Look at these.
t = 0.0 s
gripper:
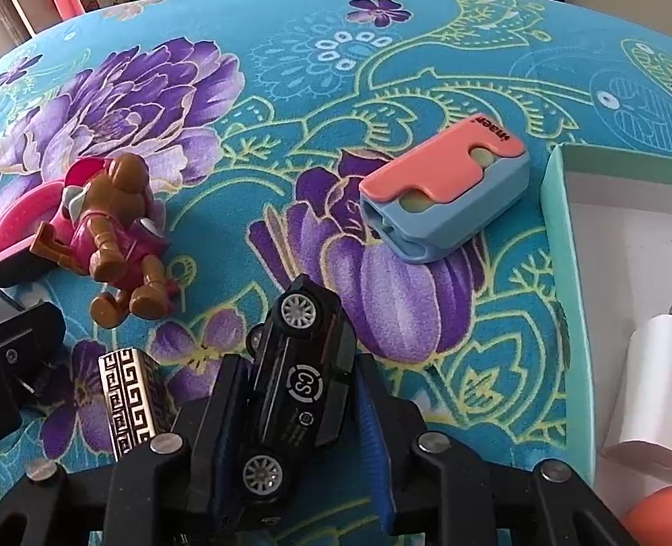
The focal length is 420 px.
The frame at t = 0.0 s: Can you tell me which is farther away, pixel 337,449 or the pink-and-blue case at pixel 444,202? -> the pink-and-blue case at pixel 444,202
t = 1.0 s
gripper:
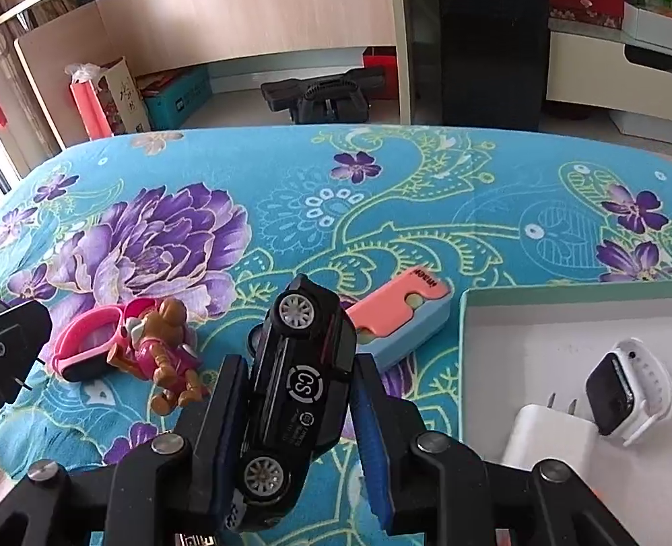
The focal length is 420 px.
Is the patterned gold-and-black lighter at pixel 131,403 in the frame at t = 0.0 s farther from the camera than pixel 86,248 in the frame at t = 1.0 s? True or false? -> false
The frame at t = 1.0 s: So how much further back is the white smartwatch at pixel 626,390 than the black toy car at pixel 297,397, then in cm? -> 5.4 centimetres
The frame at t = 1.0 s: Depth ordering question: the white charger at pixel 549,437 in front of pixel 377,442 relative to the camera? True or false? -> false
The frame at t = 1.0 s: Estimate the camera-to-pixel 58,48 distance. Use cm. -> 108.6 centimetres
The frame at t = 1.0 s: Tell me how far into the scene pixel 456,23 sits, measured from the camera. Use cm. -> 98.6 centimetres
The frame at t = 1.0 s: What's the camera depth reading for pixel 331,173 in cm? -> 34.7 centimetres
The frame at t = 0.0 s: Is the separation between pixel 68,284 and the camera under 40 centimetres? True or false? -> true
